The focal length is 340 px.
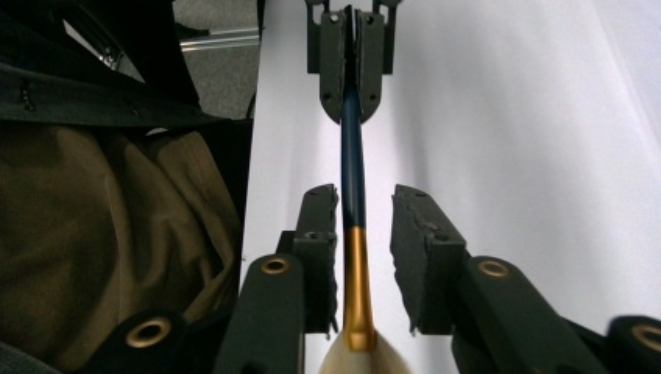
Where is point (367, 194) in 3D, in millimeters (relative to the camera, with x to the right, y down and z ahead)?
(24, 4, 223)

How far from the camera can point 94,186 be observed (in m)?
0.278

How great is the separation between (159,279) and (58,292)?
0.065 meters

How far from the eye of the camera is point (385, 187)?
0.731 feet

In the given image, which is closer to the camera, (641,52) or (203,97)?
(641,52)

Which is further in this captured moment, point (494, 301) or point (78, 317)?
point (78, 317)

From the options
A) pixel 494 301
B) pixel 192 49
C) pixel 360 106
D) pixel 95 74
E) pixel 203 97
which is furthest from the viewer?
pixel 192 49

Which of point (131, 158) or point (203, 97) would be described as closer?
point (131, 158)

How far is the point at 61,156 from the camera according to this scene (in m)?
0.275

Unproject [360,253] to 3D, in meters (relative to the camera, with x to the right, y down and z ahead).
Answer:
(0.008, 0.018, 0.091)

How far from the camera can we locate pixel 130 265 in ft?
0.851

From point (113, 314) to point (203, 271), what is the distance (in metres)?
0.073

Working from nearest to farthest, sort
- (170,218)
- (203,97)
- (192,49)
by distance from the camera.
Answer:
(170,218) → (203,97) → (192,49)

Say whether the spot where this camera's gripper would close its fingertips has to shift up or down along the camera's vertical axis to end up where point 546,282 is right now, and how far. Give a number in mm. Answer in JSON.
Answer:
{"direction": "down", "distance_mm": 47}

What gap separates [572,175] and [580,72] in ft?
0.274

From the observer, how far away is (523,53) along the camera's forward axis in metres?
0.251

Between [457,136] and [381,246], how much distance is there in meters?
0.094

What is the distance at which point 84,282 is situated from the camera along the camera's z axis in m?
0.252

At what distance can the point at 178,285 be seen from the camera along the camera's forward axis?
28.7 cm

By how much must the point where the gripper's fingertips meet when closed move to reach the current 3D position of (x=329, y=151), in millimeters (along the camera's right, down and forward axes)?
(-9, -31, 126)

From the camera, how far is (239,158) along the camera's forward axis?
15.08 inches

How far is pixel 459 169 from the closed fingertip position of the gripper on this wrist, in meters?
0.134

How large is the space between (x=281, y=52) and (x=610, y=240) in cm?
26.1

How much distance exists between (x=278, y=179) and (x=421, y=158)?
0.099 m

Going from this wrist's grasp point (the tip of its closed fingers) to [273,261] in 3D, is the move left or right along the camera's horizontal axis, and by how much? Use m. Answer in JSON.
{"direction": "left", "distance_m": 0.021}

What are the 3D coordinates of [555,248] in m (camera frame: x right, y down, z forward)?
(0.130, 0.035, 0.194)

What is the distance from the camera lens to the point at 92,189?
0.277 m
